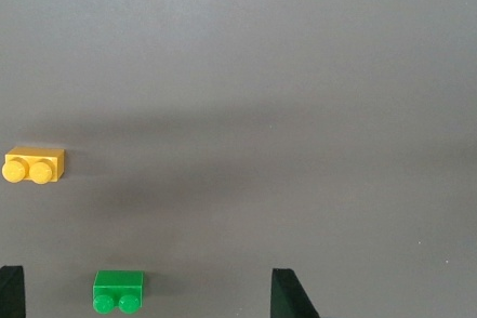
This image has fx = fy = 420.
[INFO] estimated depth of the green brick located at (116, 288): 53.6 centimetres
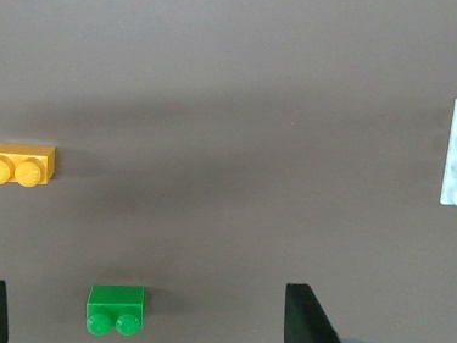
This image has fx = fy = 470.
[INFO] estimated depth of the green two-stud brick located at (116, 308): 52.7 centimetres
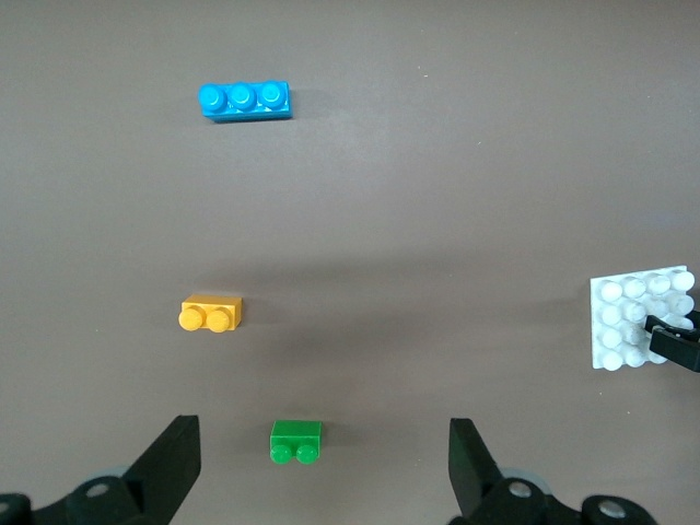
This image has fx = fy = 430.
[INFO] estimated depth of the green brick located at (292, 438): 53.6 centimetres
